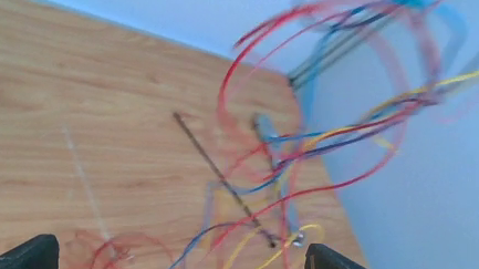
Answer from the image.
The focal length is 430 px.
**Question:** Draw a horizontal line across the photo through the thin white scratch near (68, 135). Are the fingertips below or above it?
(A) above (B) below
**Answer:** (B)

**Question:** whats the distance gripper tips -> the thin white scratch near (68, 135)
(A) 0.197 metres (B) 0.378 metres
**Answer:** (B)

